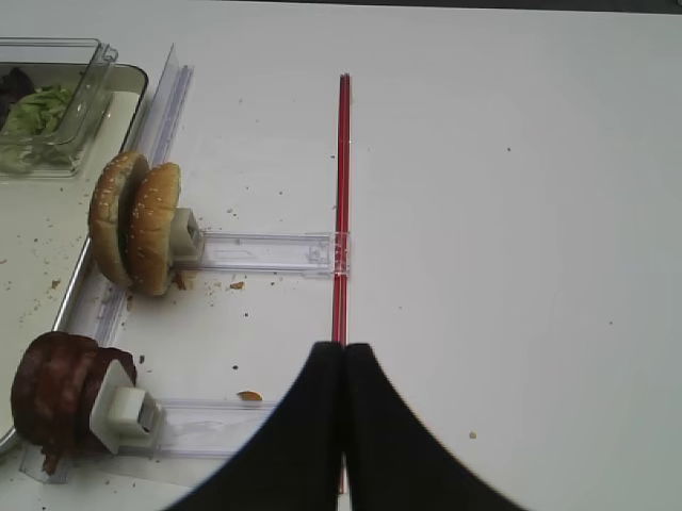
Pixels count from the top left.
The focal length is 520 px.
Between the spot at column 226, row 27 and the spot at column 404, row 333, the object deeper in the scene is the spot at column 226, row 27.
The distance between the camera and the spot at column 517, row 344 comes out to 36cm.
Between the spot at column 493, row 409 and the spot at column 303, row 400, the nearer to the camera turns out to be the spot at column 303, row 400.
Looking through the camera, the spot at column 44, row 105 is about 45cm away.
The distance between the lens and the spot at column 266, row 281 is 38cm.
